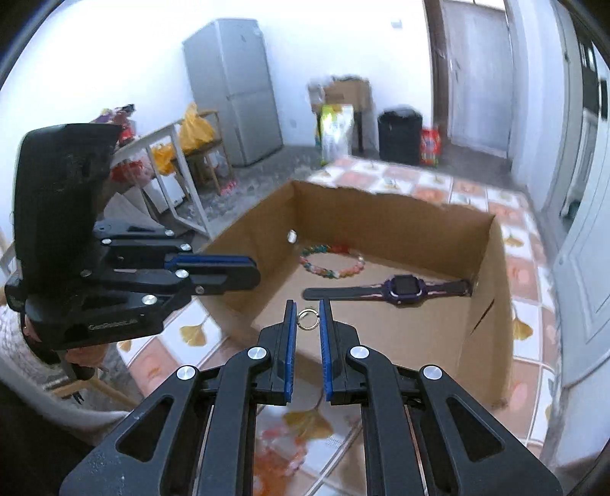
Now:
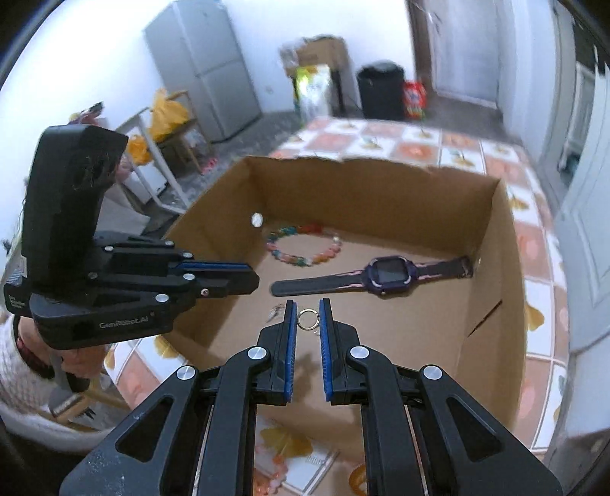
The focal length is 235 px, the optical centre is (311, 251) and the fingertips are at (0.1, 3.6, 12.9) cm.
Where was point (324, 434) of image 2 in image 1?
[345, 416]
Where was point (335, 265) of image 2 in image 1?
[359, 279]
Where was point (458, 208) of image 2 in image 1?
[461, 238]
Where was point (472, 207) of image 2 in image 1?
[473, 239]
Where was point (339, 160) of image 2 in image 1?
[370, 192]
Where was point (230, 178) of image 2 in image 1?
[275, 197]
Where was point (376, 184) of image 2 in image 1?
[395, 215]
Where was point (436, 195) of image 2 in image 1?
[444, 227]
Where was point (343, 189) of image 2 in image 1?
[370, 216]
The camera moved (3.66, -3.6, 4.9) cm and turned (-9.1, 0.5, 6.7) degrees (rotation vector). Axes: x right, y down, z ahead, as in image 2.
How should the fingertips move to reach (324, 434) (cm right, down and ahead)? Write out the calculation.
Match in image 1: (345, 416)
Lens distortion: too large to triangulate
Depth ≈ 16.4 cm
Right of the camera ≈ 1.2 cm
Down from the camera ≈ 16.4 cm
Offset = (right, down, depth) - fingertips = (1.2, 16.4, 16.4) - (0.1, 3.6, 12.9) = (1.1, 12.8, 3.5) cm
Would closing now pinch that exact spot? no
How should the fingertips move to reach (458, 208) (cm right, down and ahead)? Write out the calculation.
Match in image 1: (461, 238)
Lens distortion: large, but it has little effect on this depth
Corrected for the turn = (461, 238) rotated by (9.1, -0.5, -6.7) degrees = (457, 182)
Parallax in y = 182 - 208 = -26 px
Pixels from centre = 182 - 251 = -69 px
Depth = (focal length * move down - pixels from centre * move ahead) / parallax = (235 * (-3.6) - (-69) * 4.9) / (-26) = (-846 - (-338.1)) / (-26) = -507.9 / (-26) = 19.5 cm
Right of the camera ≈ 14.4 cm
Down from the camera ≈ -4.2 cm
Offset = (right, down, depth) - fingertips = (14.4, -4.2, 19.5) - (0.1, 3.6, 12.9) = (14.3, -7.8, 6.6) cm
Would closing now pinch that exact spot? no
